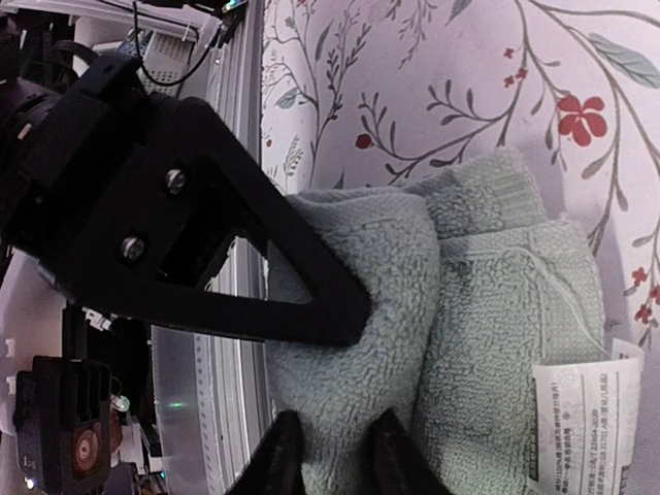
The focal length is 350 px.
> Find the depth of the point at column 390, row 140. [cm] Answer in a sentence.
The camera is separated from the point at column 390, row 140 by 13.3 centimetres.
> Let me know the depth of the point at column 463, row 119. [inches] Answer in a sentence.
The camera sees the point at column 463, row 119 at a depth of 4.1 inches.
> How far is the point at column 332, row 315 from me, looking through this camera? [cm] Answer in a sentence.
Looking through the camera, the point at column 332, row 315 is about 8.8 centimetres away.
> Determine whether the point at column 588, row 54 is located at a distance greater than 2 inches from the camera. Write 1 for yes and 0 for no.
1
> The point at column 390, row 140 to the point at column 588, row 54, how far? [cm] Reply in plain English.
Straight-line distance, the point at column 390, row 140 to the point at column 588, row 54: 8.1 centimetres.
